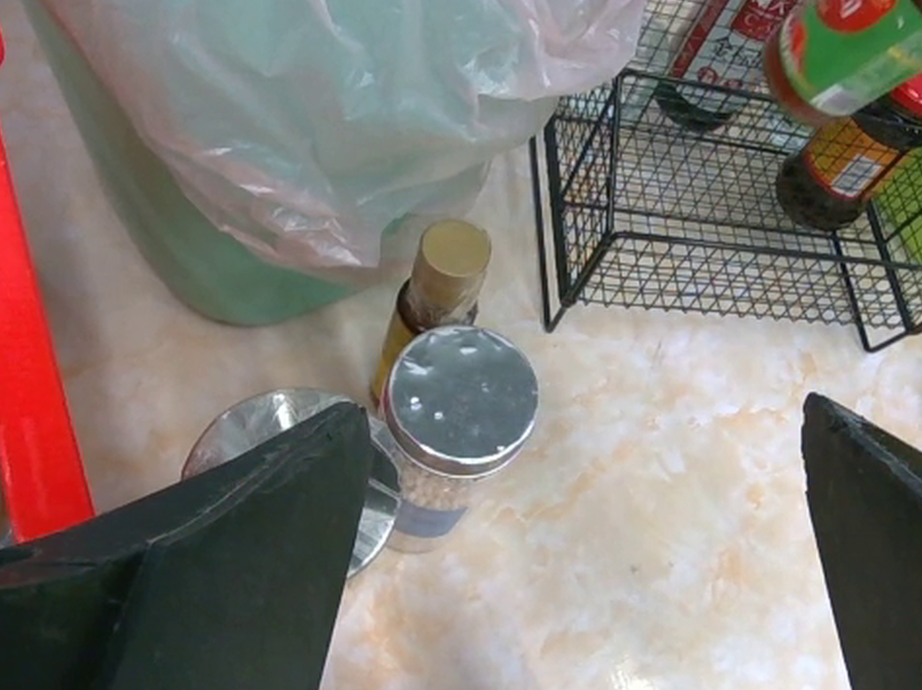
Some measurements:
Cropping steadily from the right border, which object starts losing pixels first: the red-lidded jar at [825, 184] or the small bottle at [439, 295]?
The red-lidded jar

If a ripple spread out evenly in all directions from the camera, which object would it pass first, the red-lidded jar at [825, 184] or the small bottle at [439, 295]?
The small bottle

If you subtract the horizontal image position of the silver-lidded jar at [461, 388] from that of the red-lidded jar at [825, 184], measured from the left edge, is the result positive?
Yes

Were both items moved onto the same ray from the camera without changing their distances, which would be the occluder, the silver-lidded jar at [461, 388] or the red-lidded jar at [825, 184]?
The silver-lidded jar

